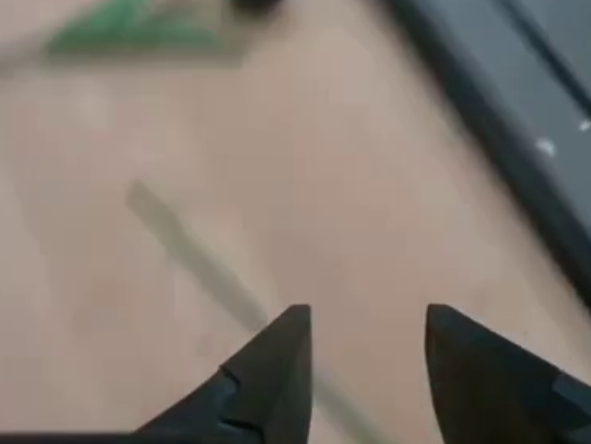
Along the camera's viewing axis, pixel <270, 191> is 29 cm out.
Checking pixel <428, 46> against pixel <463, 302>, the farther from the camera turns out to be pixel <428, 46>.
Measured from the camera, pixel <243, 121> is 30 cm away.
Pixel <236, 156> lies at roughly 29 cm from the camera.
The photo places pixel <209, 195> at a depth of 28 cm.
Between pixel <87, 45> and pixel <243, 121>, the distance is 10 cm.
